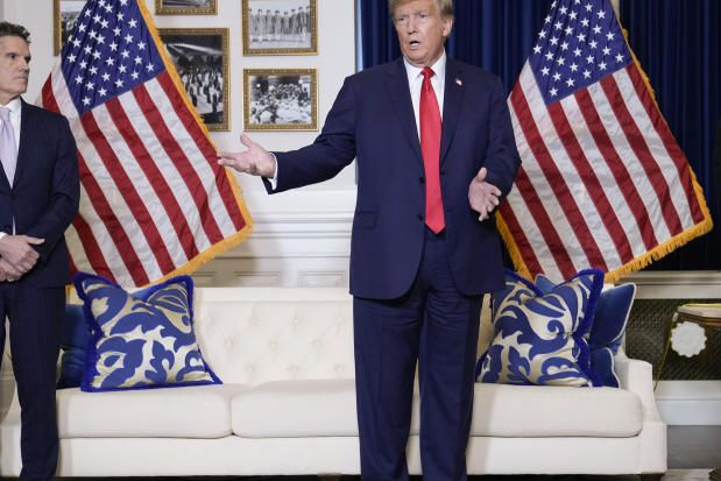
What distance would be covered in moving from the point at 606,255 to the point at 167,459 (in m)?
2.04

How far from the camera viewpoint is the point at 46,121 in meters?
3.11

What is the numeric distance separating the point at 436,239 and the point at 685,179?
5.93ft

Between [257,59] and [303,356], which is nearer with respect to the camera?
[303,356]

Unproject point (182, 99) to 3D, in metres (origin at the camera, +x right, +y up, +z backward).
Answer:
(-0.77, 0.61, -4.18)

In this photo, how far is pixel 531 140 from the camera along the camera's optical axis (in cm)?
418

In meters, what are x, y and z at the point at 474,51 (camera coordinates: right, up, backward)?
(0.61, 1.01, -5.08)

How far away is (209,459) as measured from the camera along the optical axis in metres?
3.28

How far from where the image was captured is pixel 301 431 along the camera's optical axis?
3.27 m

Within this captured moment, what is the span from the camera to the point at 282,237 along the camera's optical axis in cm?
497

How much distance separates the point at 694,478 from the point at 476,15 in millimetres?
2666

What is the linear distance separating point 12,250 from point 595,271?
2.06 meters

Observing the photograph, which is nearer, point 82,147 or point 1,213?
point 1,213

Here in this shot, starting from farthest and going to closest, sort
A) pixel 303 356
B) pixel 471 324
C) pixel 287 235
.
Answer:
pixel 287 235 → pixel 303 356 → pixel 471 324

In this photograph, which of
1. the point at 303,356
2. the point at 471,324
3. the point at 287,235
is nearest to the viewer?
the point at 471,324

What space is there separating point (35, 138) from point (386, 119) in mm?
1126

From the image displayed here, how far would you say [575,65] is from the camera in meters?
4.20

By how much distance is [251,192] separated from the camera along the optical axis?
4.99 meters

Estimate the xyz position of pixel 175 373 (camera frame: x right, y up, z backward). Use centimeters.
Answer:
(-67, -49, -350)

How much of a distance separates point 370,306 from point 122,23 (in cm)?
210

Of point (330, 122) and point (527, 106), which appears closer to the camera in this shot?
point (330, 122)

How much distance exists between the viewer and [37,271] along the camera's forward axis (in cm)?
296

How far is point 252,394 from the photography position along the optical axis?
3315 mm
